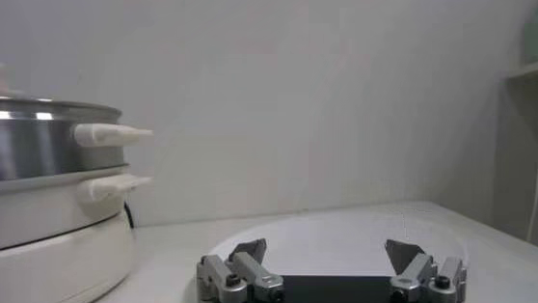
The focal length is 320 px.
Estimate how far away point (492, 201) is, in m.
0.82
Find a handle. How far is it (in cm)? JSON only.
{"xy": [94, 134], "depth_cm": 33.2}
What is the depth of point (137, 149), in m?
0.67
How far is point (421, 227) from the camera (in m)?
0.48
